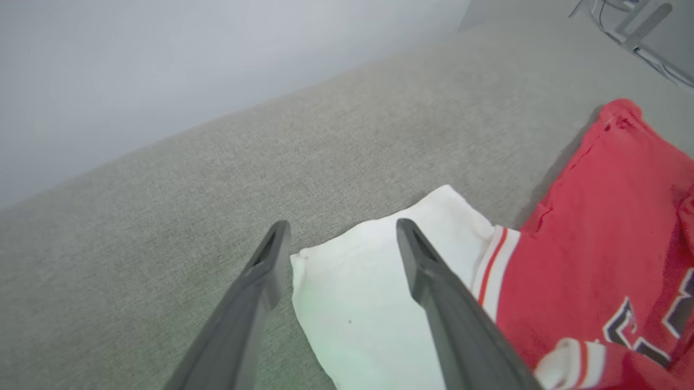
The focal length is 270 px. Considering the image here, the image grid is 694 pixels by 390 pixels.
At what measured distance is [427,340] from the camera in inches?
6.84

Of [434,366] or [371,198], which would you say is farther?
[371,198]

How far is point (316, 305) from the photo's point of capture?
0.185m

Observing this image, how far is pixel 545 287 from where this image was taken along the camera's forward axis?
0.203m

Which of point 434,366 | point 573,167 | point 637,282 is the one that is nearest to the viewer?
point 434,366

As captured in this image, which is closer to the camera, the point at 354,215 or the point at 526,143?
the point at 354,215

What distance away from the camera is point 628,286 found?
0.671 ft

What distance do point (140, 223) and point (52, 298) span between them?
7.6cm

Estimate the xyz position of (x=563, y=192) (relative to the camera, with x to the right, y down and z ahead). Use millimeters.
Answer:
(210, 4, 251)

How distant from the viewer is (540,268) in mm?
211

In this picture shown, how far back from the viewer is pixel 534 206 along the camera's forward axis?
0.792 feet

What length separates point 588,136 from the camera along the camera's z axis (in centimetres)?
29.8

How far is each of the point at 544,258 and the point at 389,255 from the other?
0.429 ft

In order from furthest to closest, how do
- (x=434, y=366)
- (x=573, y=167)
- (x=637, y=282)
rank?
(x=573, y=167)
(x=637, y=282)
(x=434, y=366)

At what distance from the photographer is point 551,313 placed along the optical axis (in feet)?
0.633

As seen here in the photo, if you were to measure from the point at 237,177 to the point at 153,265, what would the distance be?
0.096 metres

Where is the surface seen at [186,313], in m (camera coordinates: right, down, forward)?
(-0.109, 0.086, 0.181)

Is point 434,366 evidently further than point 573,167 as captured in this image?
No

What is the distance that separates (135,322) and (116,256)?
5.9 cm

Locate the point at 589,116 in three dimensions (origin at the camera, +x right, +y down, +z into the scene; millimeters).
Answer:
(312, -93, 329)

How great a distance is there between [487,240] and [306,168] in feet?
0.559

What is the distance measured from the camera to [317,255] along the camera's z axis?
20.4 cm

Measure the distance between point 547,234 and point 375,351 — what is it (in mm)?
177
